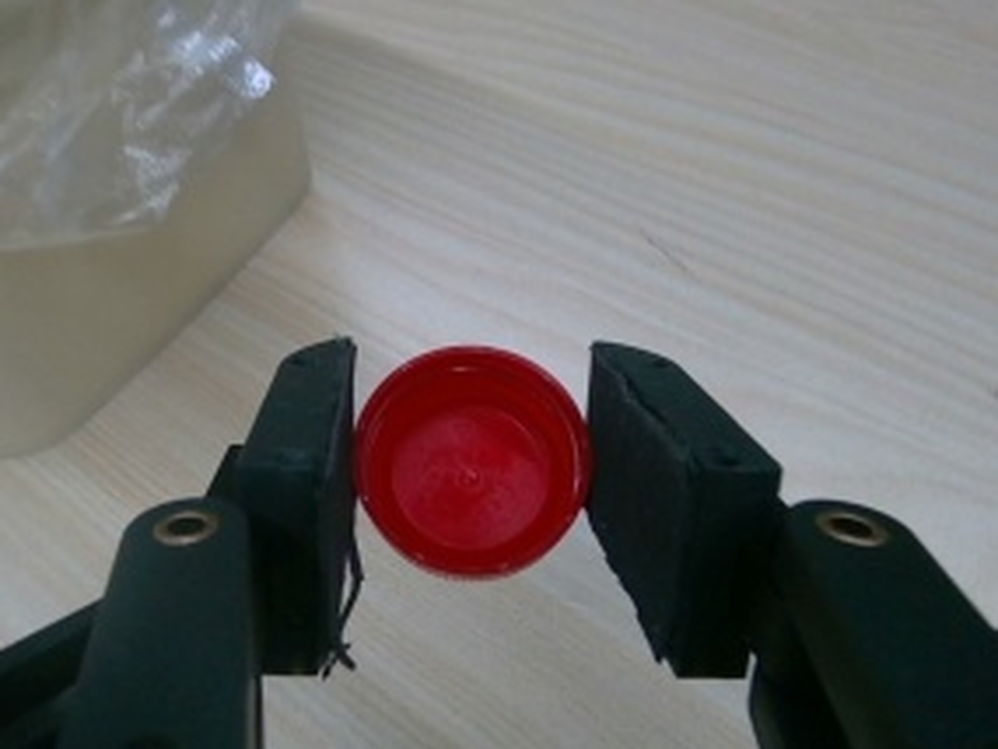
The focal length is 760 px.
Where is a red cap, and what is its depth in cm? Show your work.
Pixel: (470, 439)
Edge pixels: (472, 348), (472, 575)
Apparent span = 575 − 348 = 227 px
True span ≈ 2.8 cm
Distance = focal length × true span ÷ apparent span = 760 × 2.8 ÷ 227 = 9.4 cm
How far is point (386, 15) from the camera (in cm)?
30.0
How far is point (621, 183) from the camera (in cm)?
24.3
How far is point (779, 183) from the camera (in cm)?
23.8
